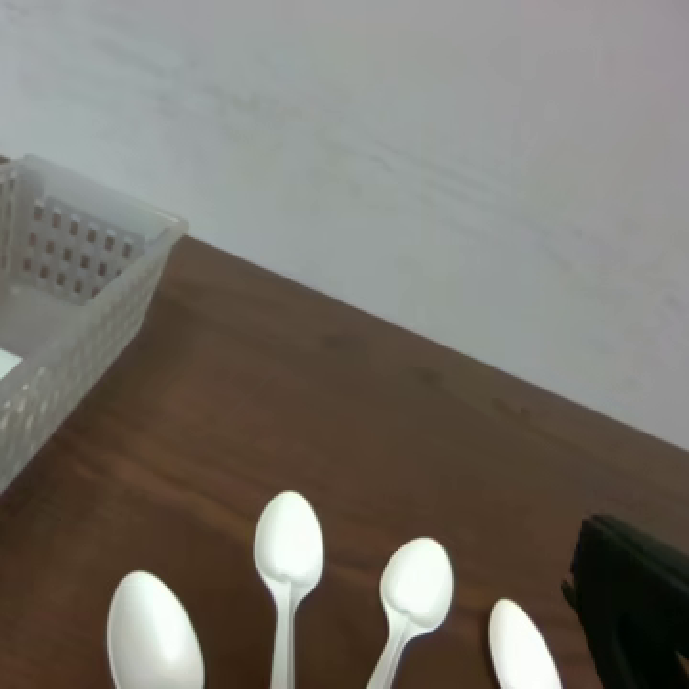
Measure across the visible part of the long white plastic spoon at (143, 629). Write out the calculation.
Physical size ≈ 3.4 cm
Opposite edges: (108, 629), (192, 629)
Apparent size = 192 − 108 = 84 px
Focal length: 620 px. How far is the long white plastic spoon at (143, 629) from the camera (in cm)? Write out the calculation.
Distance from the camera = focal length × physical size / apparent size = 620 × 3.4 / 84 = 25.1 cm
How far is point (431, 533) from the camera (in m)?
0.38
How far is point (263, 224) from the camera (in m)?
0.62
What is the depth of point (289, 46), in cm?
54.1
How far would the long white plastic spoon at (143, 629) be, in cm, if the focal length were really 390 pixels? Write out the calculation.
Distance from the camera = focal length × physical size / apparent size = 390 × 3.4 / 84 = 15.8 cm
